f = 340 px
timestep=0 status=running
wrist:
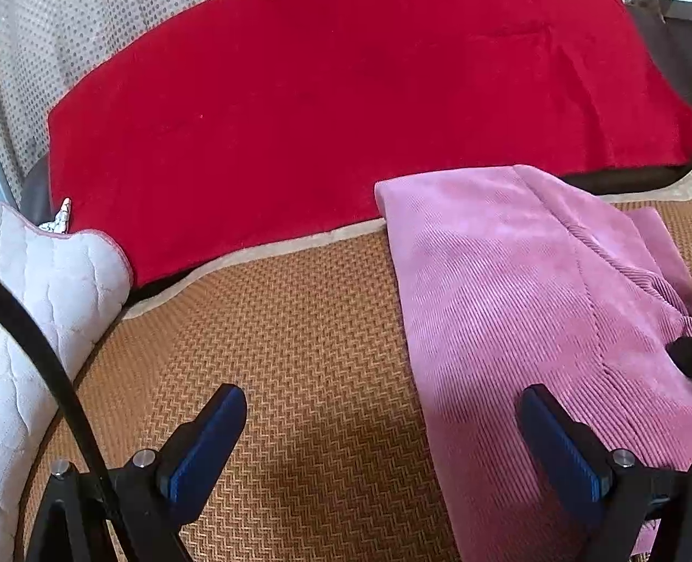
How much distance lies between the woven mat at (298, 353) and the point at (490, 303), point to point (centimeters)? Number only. 17.1
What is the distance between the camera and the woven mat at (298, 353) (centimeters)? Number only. 27.4
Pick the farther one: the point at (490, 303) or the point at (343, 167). point at (343, 167)
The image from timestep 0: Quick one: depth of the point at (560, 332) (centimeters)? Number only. 12.0
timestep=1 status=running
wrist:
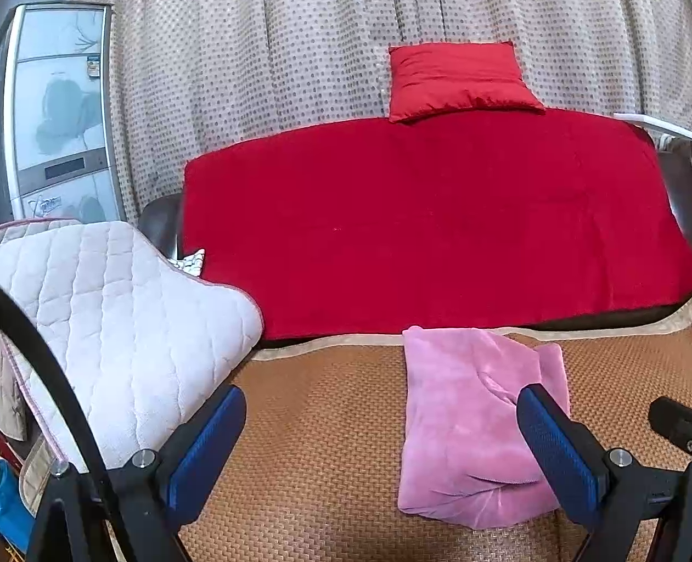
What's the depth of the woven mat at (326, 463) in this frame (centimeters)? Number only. 39.4
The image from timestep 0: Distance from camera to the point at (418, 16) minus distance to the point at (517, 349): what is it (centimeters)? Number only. 28.7
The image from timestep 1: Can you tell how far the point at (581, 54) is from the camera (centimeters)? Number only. 69.8
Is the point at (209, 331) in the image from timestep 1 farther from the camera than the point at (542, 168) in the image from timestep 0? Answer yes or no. Yes.
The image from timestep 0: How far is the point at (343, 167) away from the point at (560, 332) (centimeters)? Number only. 38.6
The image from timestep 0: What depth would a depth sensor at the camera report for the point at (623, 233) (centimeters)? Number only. 17.7
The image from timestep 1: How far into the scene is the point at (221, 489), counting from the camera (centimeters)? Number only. 36.4
